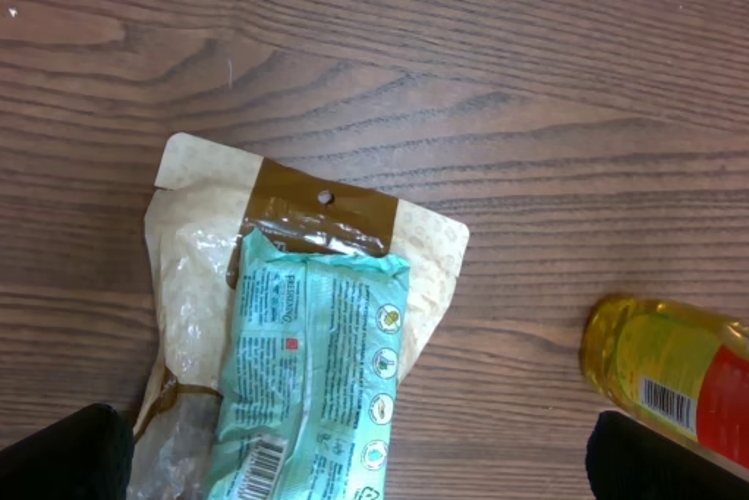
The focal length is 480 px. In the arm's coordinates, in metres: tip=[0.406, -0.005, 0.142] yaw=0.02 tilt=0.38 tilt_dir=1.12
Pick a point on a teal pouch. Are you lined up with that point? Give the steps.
Teal pouch: at (311, 364)
Spot straight below the gripper: (305, 314)
Offset right in the picture ≈ 0.002 m
Offset up in the picture ≈ -0.020 m
Picture right, in the arm's axes = (cos(yaw), sin(yaw)) = (cos(0.02), sin(0.02)) = (1.000, 0.020)
Picture up, in the arm's axes = (-sin(yaw), cos(yaw)) = (-0.020, 1.000)
Move = offset right * picture right + offset up * picture up = 0.002 * (1.000, 0.020) + (-0.020) * (-0.020, 1.000) = (0.002, -0.020) m
Target = tip + move = (0.406, -0.005) + (0.002, -0.020) = (0.408, -0.025) m
Distance to move = sqrt(0.002^2 + (-0.020)^2) = 0.02010 m
Lined up (within 0.02 m)? 0.02010 >= 0.02, so no
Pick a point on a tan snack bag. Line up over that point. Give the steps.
Tan snack bag: at (229, 192)
Spot straight below the gripper: (305, 314)
Offset right in the picture ≈ -0.032 m
Offset up in the picture ≈ 0.051 m
Picture right, in the arm's axes = (cos(yaw), sin(yaw)) = (cos(0.02), sin(0.02)) = (1.000, 0.020)
Picture up, in the arm's axes = (-sin(yaw), cos(yaw)) = (-0.020, 1.000)
Move = offset right * picture right + offset up * picture up = -0.032 * (1.000, 0.020) + 0.051 * (-0.020, 1.000) = (-0.033, 0.050) m
Target = tip + move = (0.406, -0.005) + (-0.033, 0.050) = (0.373, 0.045) m
Distance to move = sqrt((-0.033)^2 + 0.050^2) = 0.060 m
Already lined up (within 0.02 m)? 0.060 >= 0.02, so no
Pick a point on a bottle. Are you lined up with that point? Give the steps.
Bottle: at (718, 389)
Spot straight below the gripper: (305, 314)
Offset right in the picture ≈ 0.169 m
Offset up in the picture ≈ -0.028 m
Picture right, in the arm's axes = (cos(yaw), sin(yaw)) = (cos(0.02), sin(0.02)) = (1.000, 0.020)
Picture up, in the arm's axes = (-sin(yaw), cos(yaw)) = (-0.020, 1.000)
Move = offset right * picture right + offset up * picture up = 0.169 * (1.000, 0.020) + (-0.028) * (-0.020, 1.000) = (0.170, -0.025) m
Target = tip + move = (0.406, -0.005) + (0.170, -0.025) = (0.576, -0.030) m
Distance to move = sqrt(0.170^2 + (-0.025)^2) = 0.172 m
Lined up (within 0.02 m)? 0.172 >= 0.02, so no
